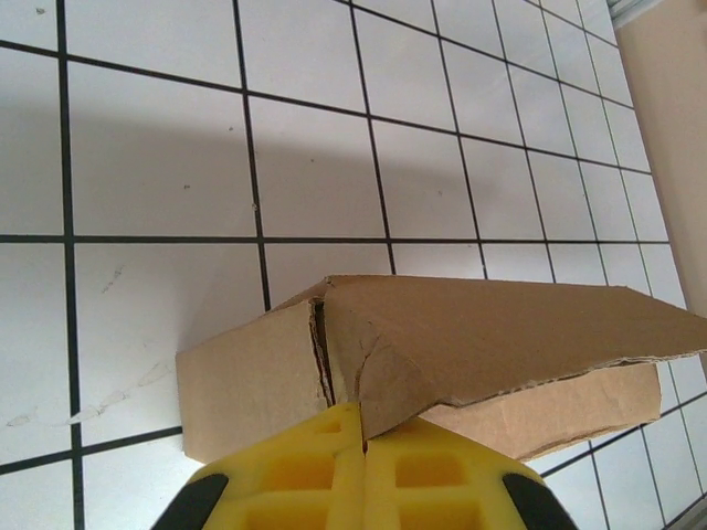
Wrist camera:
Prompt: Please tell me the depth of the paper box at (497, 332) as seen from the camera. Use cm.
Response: approximately 10.2 centimetres

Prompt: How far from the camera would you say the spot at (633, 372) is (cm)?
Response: approximately 16.7 centimetres

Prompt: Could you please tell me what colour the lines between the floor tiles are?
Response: Black or very dark

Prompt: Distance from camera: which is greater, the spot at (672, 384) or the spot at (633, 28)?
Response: the spot at (633, 28)

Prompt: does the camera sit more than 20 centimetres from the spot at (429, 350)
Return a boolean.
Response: false

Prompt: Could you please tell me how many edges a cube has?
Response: Twelve edges

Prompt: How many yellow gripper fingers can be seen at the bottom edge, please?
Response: Two

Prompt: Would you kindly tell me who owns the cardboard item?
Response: Sorry, the photo can't show that.

